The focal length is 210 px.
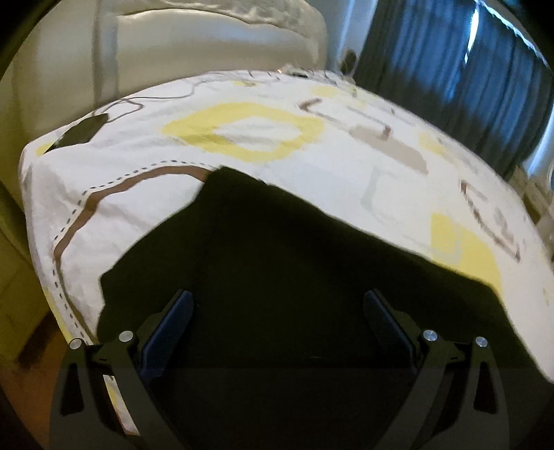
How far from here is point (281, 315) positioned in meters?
0.109

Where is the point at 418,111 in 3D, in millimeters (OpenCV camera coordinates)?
(1795, -1549, 1968)

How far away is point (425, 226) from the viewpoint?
0.232m

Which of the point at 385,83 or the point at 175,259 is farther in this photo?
the point at 385,83

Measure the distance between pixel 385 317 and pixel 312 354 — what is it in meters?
0.042

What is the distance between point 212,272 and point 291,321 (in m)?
0.054

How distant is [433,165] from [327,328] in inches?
20.27

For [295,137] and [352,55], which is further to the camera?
[352,55]

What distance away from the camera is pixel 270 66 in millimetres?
760

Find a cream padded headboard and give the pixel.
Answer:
(215,45)

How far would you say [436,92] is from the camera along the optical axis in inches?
65.72

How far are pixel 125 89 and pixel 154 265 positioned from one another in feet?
1.768

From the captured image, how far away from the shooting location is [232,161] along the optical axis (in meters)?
0.240

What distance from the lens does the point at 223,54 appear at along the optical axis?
0.539 meters

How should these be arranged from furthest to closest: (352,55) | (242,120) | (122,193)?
(352,55)
(242,120)
(122,193)

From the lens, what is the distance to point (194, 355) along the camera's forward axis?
8.7cm

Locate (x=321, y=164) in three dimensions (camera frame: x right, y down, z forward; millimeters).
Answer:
(57, -90, 273)

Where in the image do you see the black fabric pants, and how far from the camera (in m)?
[277,277], 0.123 m

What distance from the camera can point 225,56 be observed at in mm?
551

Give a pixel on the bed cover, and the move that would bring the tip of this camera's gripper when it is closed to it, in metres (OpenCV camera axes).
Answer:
[312,145], offset (0.052, -0.168, 0.178)
